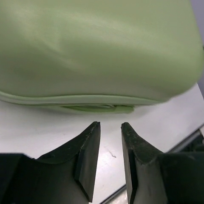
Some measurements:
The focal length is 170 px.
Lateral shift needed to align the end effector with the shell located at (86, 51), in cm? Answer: With respect to the gripper tips, the lateral displacement of the shell located at (86, 51) is 2.5 cm left.
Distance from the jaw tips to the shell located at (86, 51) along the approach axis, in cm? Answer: Ignoring sideways offset, the shell located at (86, 51) is ahead of the fingertips along the tool axis by 6.9 cm.
